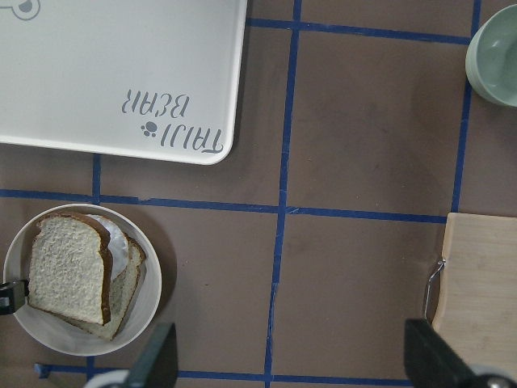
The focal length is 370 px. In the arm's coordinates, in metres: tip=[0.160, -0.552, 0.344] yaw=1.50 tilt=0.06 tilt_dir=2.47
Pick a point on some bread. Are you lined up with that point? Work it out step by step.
Bread: pixel (70, 255)
Spot straight below the gripper: (261, 227)
Offset right in the picture: about -0.238 m
Offset up in the picture: about -0.026 m
Picture right, in the arm's axes = (cos(yaw), sin(yaw)) = (cos(1.50), sin(1.50)) = (0.071, 0.997)
Picture up, in the arm's axes = (-sin(yaw), cos(yaw)) = (-0.997, 0.071)
Move = offset right * picture right + offset up * picture up = -0.238 * (0.071, 0.997) + (-0.026) * (-0.997, 0.071) = (0.009, -0.239) m
Goal = tip + move = (0.160, -0.552) + (0.009, -0.239) = (0.169, -0.791) m
Length of the move = sqrt(0.009^2 + (-0.239)^2) = 0.239 m
Lined up (within 0.02 m)? 0.239 >= 0.02, so no
